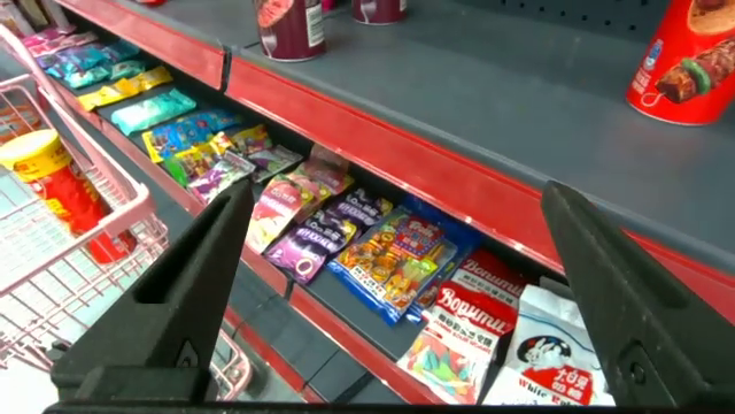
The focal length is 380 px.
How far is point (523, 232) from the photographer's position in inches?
9.06

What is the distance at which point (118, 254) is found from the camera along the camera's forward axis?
581mm

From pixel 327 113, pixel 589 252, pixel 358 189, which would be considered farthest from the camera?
pixel 358 189

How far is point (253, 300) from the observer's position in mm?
1111

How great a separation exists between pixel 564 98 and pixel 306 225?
21.11 inches

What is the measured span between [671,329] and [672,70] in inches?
10.75

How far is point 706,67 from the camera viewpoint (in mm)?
250

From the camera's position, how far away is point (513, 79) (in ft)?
1.092

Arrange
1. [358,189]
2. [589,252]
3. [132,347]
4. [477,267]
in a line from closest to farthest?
[132,347] → [589,252] → [477,267] → [358,189]

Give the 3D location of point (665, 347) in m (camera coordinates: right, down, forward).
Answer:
(0.055, 0.026, 0.071)

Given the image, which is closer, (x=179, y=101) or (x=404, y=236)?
(x=404, y=236)

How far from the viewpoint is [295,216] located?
2.478 ft

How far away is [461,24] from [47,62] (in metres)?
1.579

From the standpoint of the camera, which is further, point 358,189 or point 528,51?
point 358,189

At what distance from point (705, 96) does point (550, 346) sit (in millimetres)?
383

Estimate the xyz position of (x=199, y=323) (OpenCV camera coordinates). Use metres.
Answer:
(-0.039, 0.026, 0.087)

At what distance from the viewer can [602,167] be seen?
9.45 inches

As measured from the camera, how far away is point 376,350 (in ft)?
1.923

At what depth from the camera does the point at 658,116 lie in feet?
0.925

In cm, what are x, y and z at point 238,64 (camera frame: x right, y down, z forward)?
(-12.3, -13.5, 35.8)

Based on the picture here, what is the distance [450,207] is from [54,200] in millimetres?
523

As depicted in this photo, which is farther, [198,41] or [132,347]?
[198,41]

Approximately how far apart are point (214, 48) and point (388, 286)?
416 mm
